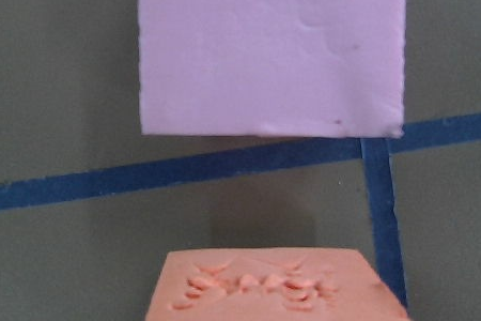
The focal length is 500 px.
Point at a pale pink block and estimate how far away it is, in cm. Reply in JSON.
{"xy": [269, 3], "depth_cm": 11.6}
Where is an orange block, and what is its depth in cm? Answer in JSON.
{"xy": [278, 319], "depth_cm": 11.3}
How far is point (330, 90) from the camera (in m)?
0.117
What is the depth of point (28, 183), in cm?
17.7
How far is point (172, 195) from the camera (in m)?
0.178
